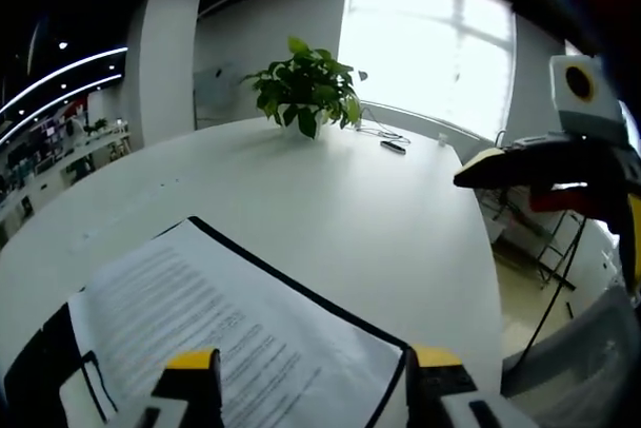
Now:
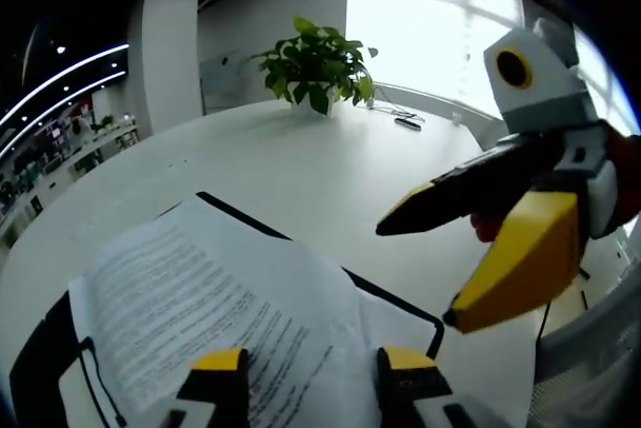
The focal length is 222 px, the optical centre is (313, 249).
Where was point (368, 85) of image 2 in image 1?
[356, 109]
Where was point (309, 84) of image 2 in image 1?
[299, 107]
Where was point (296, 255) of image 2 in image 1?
[280, 281]
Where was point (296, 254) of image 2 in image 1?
[280, 280]
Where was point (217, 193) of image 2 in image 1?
[207, 219]
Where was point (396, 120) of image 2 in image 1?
[382, 143]
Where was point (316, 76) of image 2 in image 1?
[306, 99]
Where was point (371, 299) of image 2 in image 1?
[344, 324]
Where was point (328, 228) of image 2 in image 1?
[310, 255]
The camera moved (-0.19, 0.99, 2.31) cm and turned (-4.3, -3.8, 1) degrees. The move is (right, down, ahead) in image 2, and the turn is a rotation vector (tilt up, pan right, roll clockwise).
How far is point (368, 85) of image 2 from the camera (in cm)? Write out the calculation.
In image 1: (356, 109)
Lens distortion: too large to triangulate
Depth by eye: about 58.5 cm
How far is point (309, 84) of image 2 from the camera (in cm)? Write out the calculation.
In image 1: (299, 107)
Lens distortion: too large to triangulate
Depth by eye: about 51.6 cm
